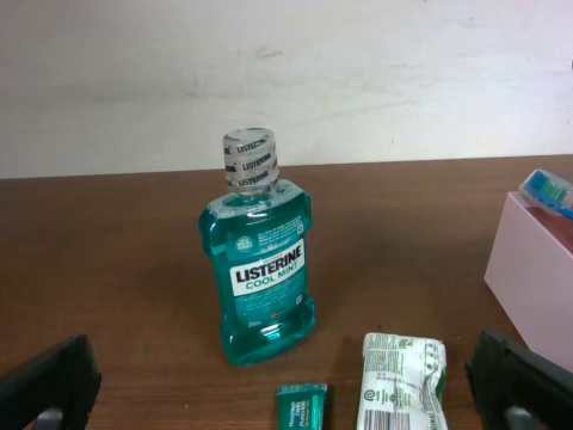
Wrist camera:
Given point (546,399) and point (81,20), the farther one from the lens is point (81,20).
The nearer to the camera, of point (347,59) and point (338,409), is point (338,409).
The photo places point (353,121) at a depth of 588 mm.
